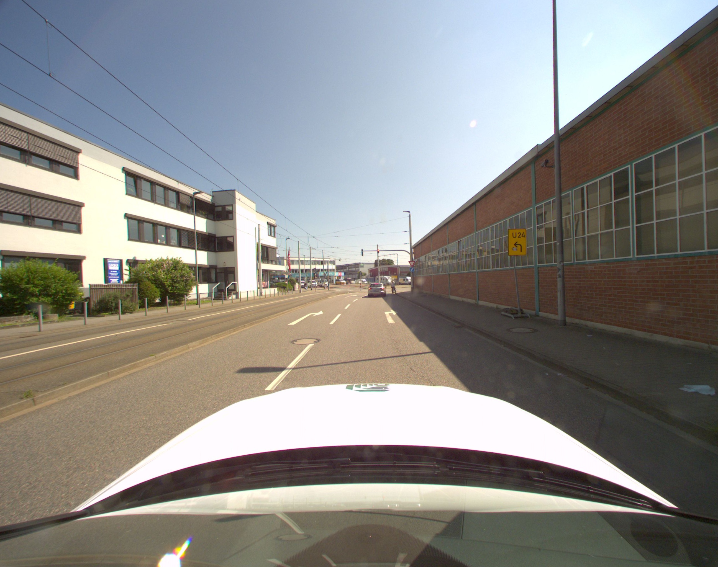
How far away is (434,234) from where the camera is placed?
22.9 metres

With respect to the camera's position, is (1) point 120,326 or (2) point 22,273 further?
(2) point 22,273

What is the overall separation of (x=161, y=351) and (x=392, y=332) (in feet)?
19.1

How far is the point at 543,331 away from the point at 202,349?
8452 millimetres

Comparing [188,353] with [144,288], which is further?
[144,288]

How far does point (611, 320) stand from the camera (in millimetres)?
6285

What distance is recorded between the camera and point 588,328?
263 inches

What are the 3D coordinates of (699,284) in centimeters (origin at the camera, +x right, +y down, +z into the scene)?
(570, 4, 457)

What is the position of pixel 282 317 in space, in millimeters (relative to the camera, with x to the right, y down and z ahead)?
(-3676, 1616, 12179)

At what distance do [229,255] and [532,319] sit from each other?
29.6 meters

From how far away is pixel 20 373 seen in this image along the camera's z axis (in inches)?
182

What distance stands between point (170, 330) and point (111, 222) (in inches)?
653

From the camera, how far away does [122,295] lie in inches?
641

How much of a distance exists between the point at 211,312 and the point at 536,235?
1550 centimetres

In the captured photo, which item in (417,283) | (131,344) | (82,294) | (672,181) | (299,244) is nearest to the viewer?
(672,181)

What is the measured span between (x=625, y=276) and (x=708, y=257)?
147 cm

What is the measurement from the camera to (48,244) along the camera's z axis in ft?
51.9

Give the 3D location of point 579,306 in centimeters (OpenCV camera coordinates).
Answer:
(580, 66, 724)

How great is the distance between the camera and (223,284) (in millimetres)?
29685

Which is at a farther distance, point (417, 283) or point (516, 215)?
point (417, 283)

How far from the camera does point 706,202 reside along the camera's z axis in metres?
4.65

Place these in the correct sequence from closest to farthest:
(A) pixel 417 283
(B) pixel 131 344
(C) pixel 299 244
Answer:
1. (B) pixel 131 344
2. (A) pixel 417 283
3. (C) pixel 299 244

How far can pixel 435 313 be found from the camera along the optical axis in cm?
1256
